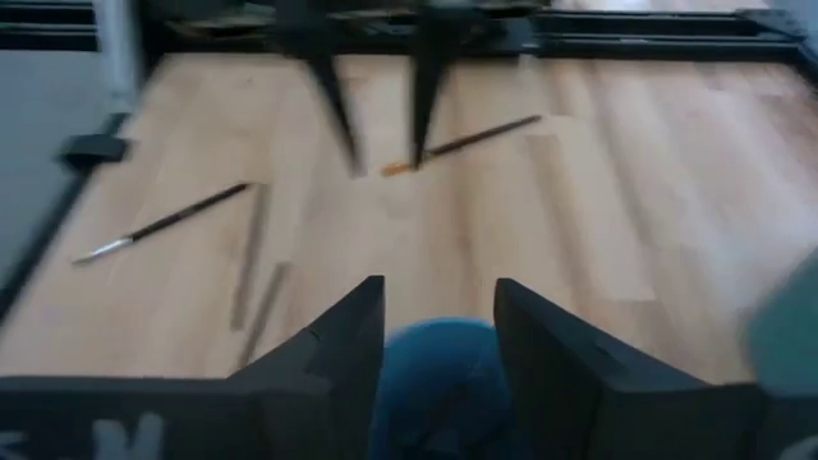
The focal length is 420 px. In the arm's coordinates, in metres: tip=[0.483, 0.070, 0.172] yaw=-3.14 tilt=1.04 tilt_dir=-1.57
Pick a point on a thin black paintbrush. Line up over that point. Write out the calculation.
Thin black paintbrush: pixel (239, 187)
Where the gripper would land: (422, 448)
Offset right in the image: about -0.156 m
Offset up in the image: about 0.201 m
Image right, in the arm's axes = (cos(yaw), sin(yaw)) = (cos(-3.14), sin(-3.14)) = (-1.000, -0.002)
Image up, in the arm's axes = (-sin(yaw), cos(yaw)) = (0.002, -1.000)
Move = offset right * image right + offset up * image up = -0.156 * (-1.000, -0.002) + 0.201 * (0.002, -1.000) = (0.156, -0.201) m
Target = tip + move = (0.483, 0.070) + (0.156, -0.201) = (0.639, -0.131) m
Length of the move = sqrt(0.156^2 + (-0.201)^2) = 0.254 m
Already lined up (within 0.02 m)? 0.254 >= 0.02, so no
